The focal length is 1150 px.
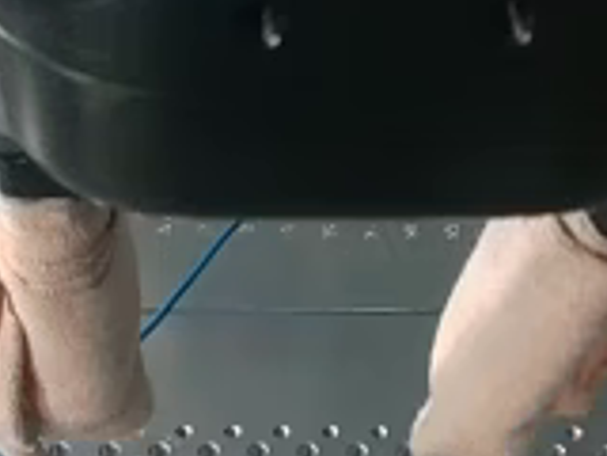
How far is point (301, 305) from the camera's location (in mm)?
533

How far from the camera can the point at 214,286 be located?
1.766 feet

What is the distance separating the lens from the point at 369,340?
520mm

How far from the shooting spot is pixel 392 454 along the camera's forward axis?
0.472 metres

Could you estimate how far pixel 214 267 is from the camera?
0.549 metres

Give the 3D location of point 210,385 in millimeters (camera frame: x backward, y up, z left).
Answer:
(-492, -68, 40)

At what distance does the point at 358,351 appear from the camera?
0.514 metres

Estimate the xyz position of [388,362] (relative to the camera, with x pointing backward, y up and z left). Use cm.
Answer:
(-51.0, -6.0, -3.8)

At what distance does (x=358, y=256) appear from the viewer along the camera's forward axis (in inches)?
22.17

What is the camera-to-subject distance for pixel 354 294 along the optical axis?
1.779ft

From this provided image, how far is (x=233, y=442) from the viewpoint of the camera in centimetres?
47.0

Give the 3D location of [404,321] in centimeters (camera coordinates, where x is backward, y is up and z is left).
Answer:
(-53.1, -4.3, -4.6)
